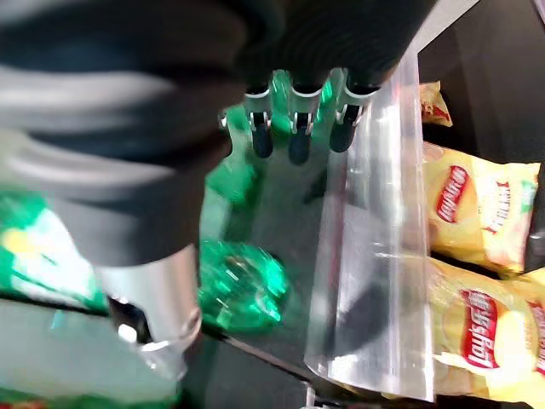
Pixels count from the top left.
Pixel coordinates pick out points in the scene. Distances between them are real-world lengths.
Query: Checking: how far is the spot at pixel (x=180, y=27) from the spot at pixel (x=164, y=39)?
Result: 0.3 cm
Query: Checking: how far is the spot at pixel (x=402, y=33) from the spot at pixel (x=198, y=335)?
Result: 10.7 cm
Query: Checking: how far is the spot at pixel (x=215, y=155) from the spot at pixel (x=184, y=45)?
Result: 2.3 cm
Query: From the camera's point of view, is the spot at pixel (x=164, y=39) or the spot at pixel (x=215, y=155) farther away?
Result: the spot at pixel (x=215, y=155)
